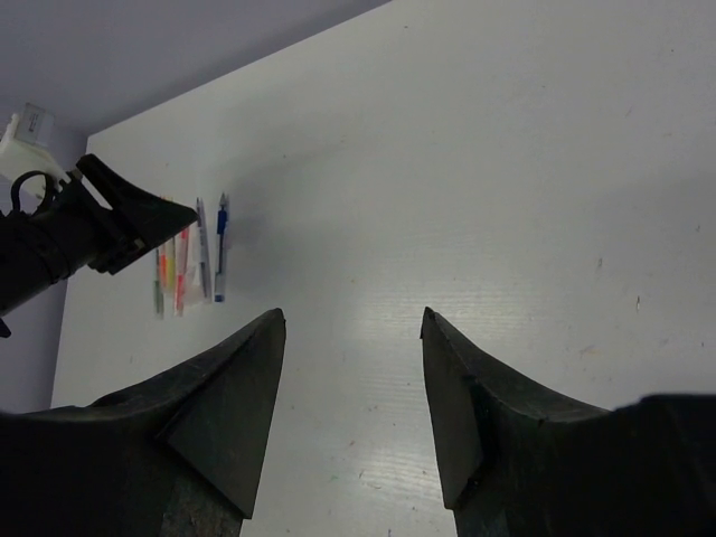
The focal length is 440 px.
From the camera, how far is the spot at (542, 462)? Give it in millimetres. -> 49
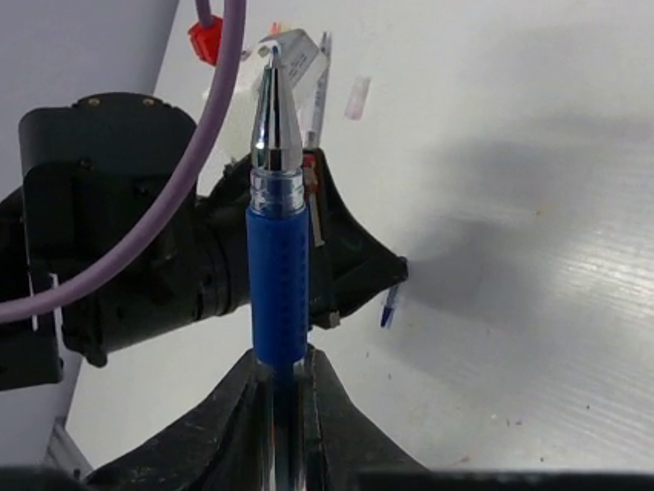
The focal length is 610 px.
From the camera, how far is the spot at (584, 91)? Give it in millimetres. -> 352
